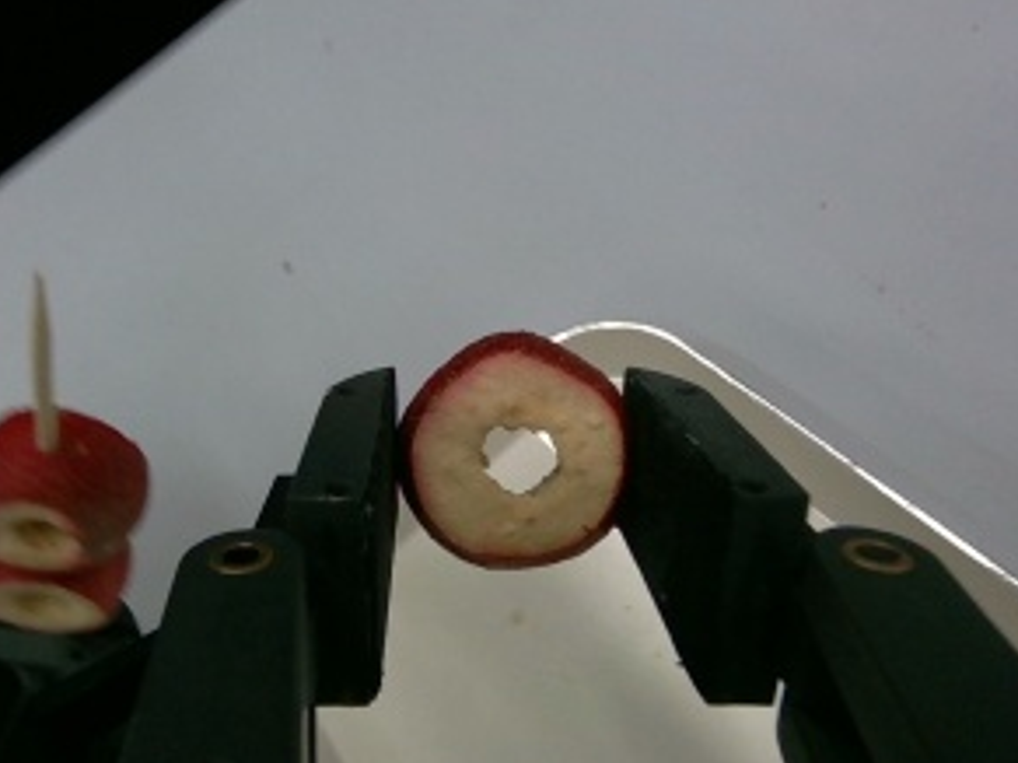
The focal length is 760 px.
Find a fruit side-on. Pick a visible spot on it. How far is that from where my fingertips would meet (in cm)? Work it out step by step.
Where the fingertips would meet: pixel (503, 425), depth: about 11.2 cm
Fruit side-on: pixel (512, 383), depth: about 7.9 cm
Forward = object depth - fingertip depth = 7.9 - 11.2 = -3.3 cm
Right of the fingertips: about -0.2 cm
Down from the fingertips: about -0.6 cm
Total distance = sqrt(forward^2 + right^2 + down^2) = sqrt((-3.3)^2 + (-0.2)^2 + (-0.6)^2) = 3.4 cm
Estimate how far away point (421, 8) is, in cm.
36.1
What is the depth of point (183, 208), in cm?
34.7
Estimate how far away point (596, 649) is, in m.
0.183
